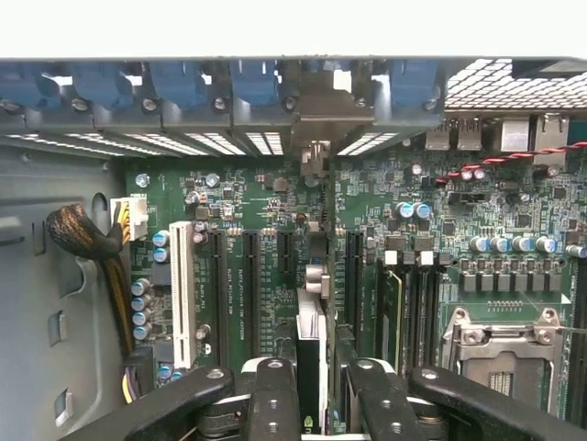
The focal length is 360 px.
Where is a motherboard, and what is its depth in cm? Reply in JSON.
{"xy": [453, 276], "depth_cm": 22.0}
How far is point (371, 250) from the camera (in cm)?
21.7
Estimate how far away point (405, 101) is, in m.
0.100
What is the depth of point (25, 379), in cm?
14.4
